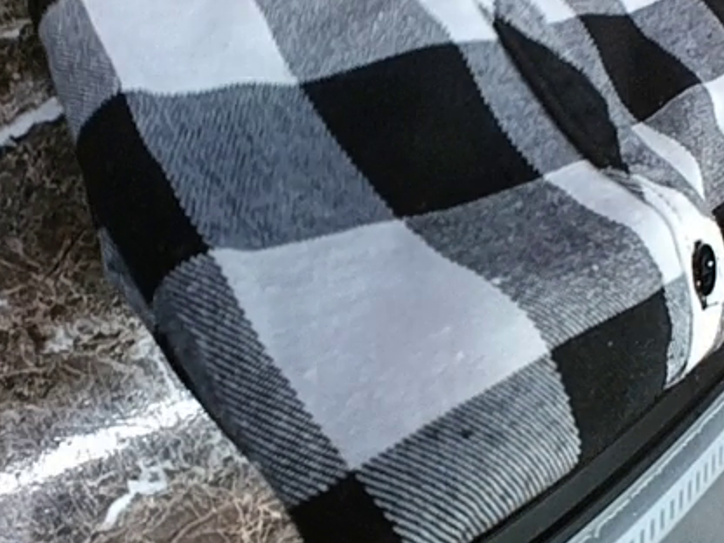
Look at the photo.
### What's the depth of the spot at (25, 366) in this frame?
6.0 inches.

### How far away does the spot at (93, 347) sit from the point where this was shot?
6.4 inches.

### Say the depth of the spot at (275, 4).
4.9 inches.

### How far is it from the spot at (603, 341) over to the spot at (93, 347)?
5.4 inches.

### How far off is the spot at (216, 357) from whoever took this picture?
3.3 inches.

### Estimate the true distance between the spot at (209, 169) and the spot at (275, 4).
1.9 inches.

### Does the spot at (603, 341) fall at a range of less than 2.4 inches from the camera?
No.

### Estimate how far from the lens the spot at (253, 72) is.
4.5 inches.

